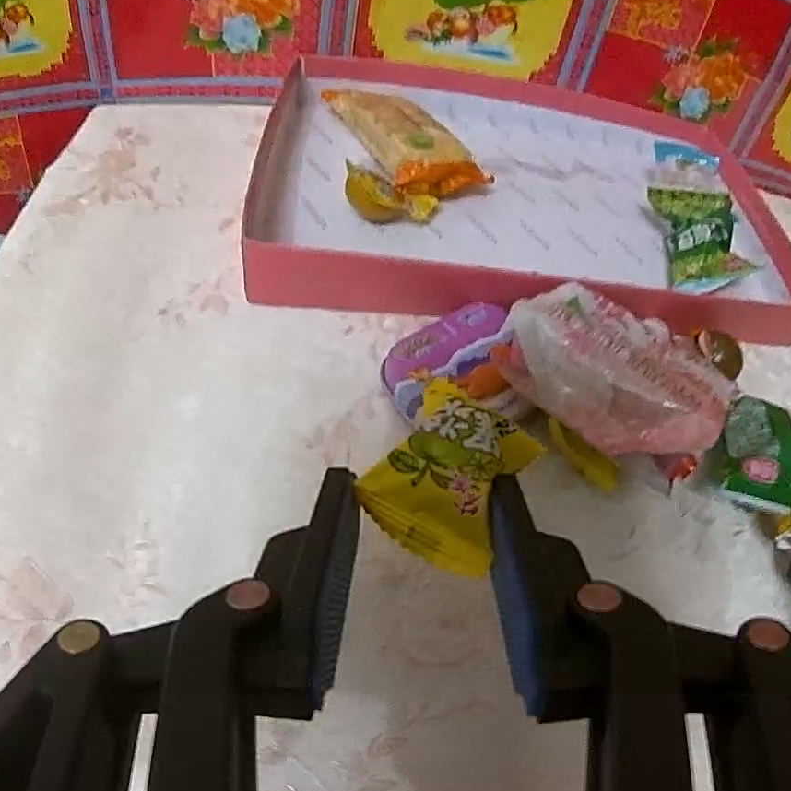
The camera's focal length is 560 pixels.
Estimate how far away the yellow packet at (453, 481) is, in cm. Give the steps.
True span ~ 3.5 cm
Opposite edges: (407, 548), (499, 416)
Span in the image = sqrt((499 - 407)**2 + (548 - 416)**2) = 161 px
Depth = focal length * true span / span in the image = 560 * 3.5 / 161 = 12.2 cm
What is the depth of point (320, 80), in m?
0.308
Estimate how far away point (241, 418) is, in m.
0.186
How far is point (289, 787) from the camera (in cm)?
11.5
